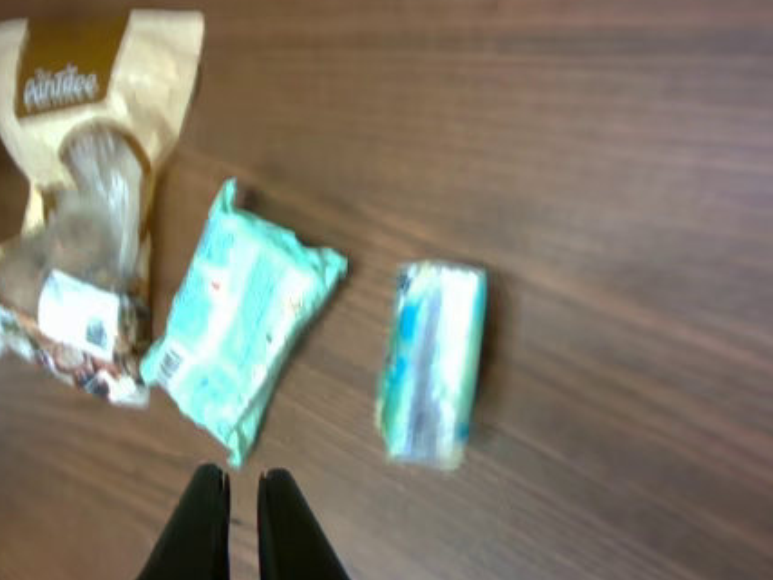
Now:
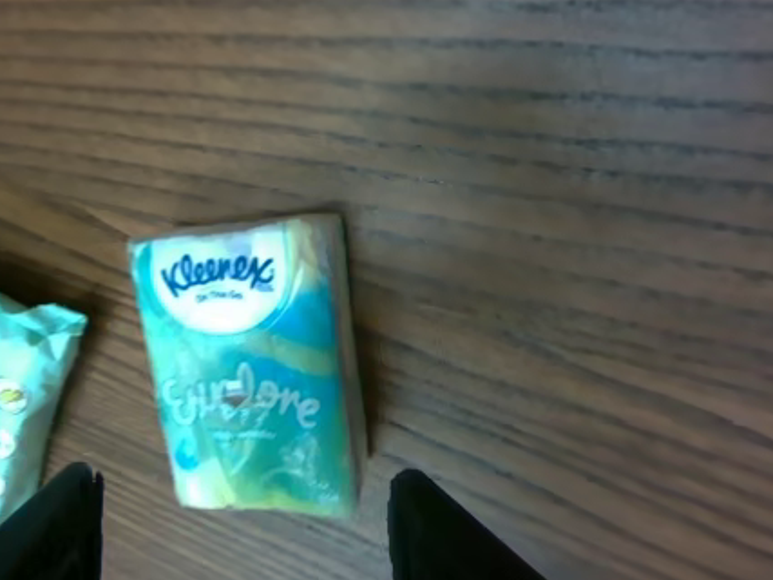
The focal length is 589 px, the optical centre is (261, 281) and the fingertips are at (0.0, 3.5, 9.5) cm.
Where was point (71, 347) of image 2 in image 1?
[335, 280]
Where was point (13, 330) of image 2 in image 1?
[303, 262]
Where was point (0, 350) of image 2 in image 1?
[293, 274]
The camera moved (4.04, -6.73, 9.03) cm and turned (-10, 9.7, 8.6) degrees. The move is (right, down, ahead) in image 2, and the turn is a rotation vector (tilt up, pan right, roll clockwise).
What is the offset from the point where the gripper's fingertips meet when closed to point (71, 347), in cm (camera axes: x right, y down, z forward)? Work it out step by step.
In image 1: (335, 280)
Lens distortion: small
With the camera's turn undone = (335, 280) rotated by (10, -9.7, -8.6) degrees = (227, 173)
Shift in y = 173 − 347 = -174 px
Pixels from centre = 173 − 281 = -108 px
Depth = (focal length × move down − pixels from centre × move ahead) ÷ shift = (589 × (-6.73) − (-108) × 9.03) ÷ (-174) = (-3963.97 − (-975.24)) ÷ (-174) = -2988.73 ÷ (-174) = 17.2 cm
Right of the camera = (x − centre x) × depth ÷ focal length = (71 − 261) × 17.2 ÷ 589 = -5.5 cm
Down from the camera = (y − centre y) × depth ÷ focal length = (347 − 281) × 17.2 ÷ 589 = 1.9 cm
From the fingertips = (right, down, depth) − fingertips = (-5.5, 1.9, 17.2) − (0.0, 3.5, 9.5) = (-5.5, -1.6, 7.7) cm
Would the fingertips close on that exact spot? no
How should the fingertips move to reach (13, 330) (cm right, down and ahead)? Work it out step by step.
In image 1: (303, 262)
Lens distortion: small
With the camera's turn undone = (303, 262) rotated by (10, -9.7, -8.6) degrees = (192, 159)
Shift in x = 192 − 13 = 179 px
Pixels from centre = 192 − 261 = -69 px
Depth = (focal length × move right − pixels from centre × move ahead) ÷ shift = (589 × 4.04 − (-69) × 9.03) ÷ 179 = (2379.56 − (-623.07)) ÷ 179 = 3002.63 ÷ 179 = 16.8 cm
Right of the camera = (x − centre x) × depth ÷ focal length = (13 − 261) × 16.8 ÷ 589 = -7.1 cm
Down from the camera = (y − centre y) × depth ÷ focal length = (330 − 281) × 16.8 ÷ 589 = 1.4 cm
From the fingertips = (right, down, depth) − fingertips = (-7.1, 1.4, 16.8) − (0.0, 3.5, 9.5) = (-7.1, -2.1, 7.3) cm
Would the fingertips close on that exact spot? no
